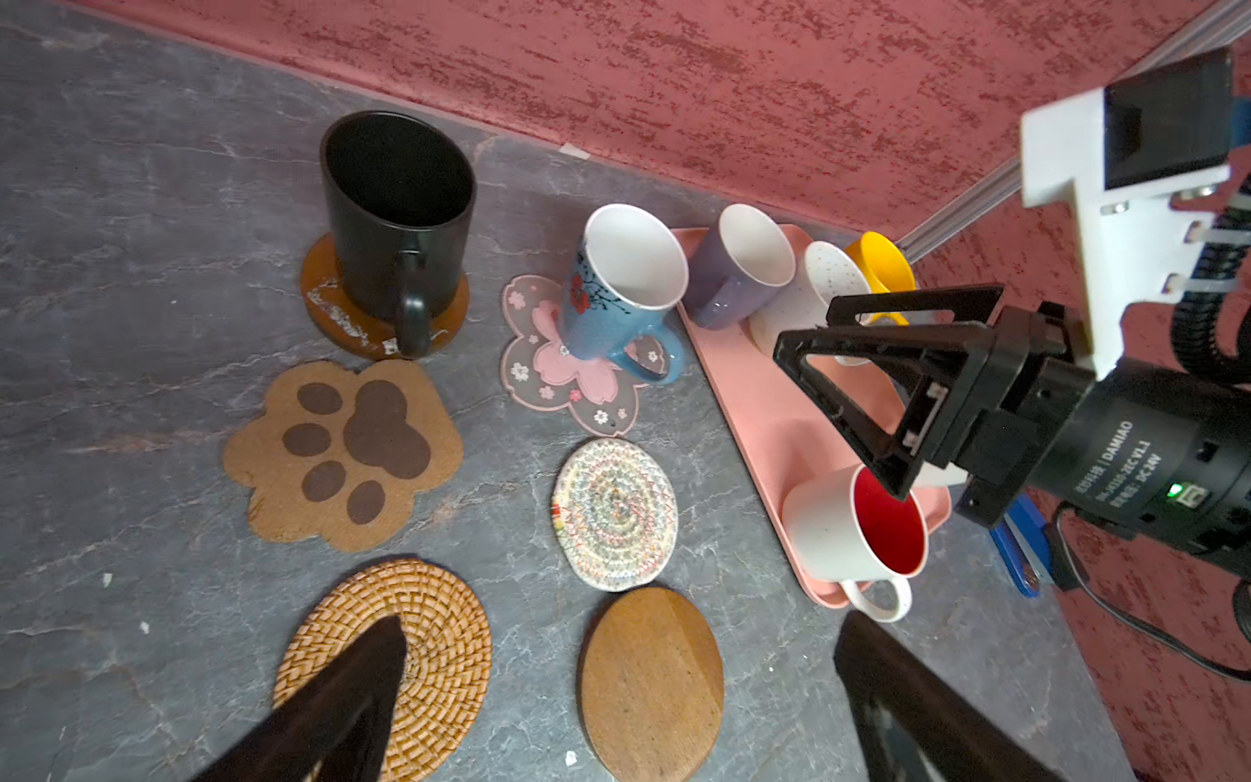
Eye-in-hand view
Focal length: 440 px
Prompt: Can u tell how long the lavender cup is
Tell me briefly.
Response: 11.7 cm or so.

Prompt: the depth at the paw coaster seen at x=343, y=453? Tell me briefly.
Response: Approximately 27.5 cm.

Prompt: Which is more close to camera, the brown disc or the tray? Tell me briefly.
Response: The brown disc, I think.

Prompt: Estimate how far from the lens the rattan coaster seen at x=447, y=650 is. Tell me briefly.
Response: Looks like 26.0 cm.

Prompt: Check which of the lavender cup and the wooden coaster seen at x=650, y=683 is farther from the camera. Tell me briefly.
Response: Probably the lavender cup.

